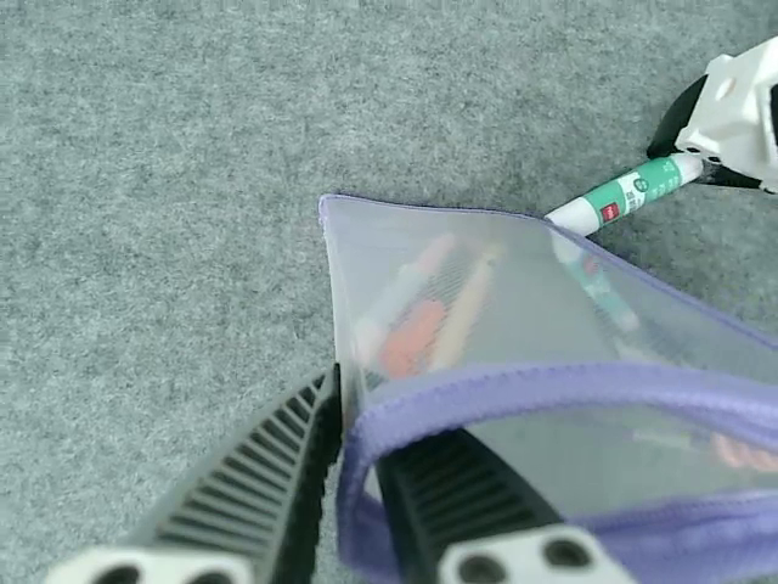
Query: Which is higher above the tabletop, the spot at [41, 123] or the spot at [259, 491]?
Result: spot at [259, 491]
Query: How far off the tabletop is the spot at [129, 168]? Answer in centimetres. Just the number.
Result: 0.0
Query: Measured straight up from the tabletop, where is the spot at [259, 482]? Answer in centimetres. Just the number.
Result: 18.7
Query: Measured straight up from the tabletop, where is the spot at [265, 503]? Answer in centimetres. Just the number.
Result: 19.2
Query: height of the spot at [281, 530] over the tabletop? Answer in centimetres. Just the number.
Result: 19.7
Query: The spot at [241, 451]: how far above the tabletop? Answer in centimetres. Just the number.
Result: 17.9
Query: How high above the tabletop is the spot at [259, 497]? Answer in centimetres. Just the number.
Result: 19.0
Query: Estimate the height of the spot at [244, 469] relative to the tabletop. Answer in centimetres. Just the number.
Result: 18.4
